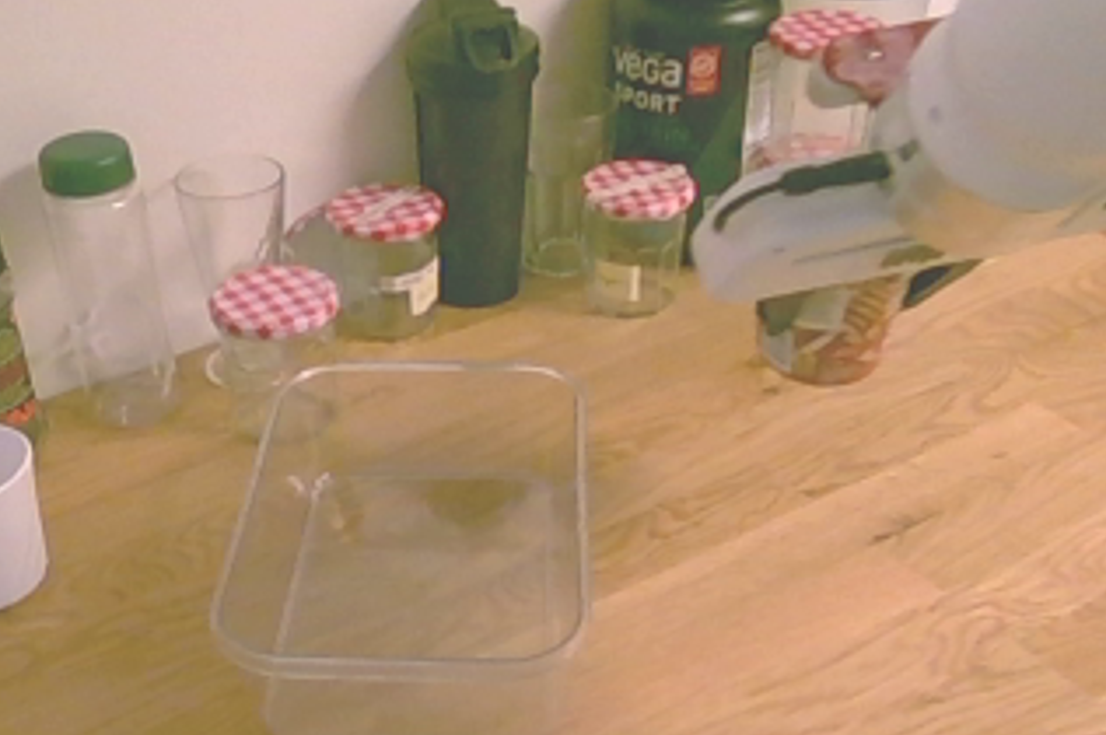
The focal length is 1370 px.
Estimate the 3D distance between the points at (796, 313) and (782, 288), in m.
0.070
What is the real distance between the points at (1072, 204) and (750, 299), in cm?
13.7
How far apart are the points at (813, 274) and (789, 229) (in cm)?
4.9
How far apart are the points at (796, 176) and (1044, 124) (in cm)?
10.7
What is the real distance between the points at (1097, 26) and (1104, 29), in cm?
0.2
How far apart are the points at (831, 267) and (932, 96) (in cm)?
10.8
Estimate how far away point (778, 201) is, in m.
0.532
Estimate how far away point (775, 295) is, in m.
0.602
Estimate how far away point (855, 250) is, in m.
0.577
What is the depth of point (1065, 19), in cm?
40.8
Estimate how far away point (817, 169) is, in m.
0.551
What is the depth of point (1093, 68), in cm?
41.4
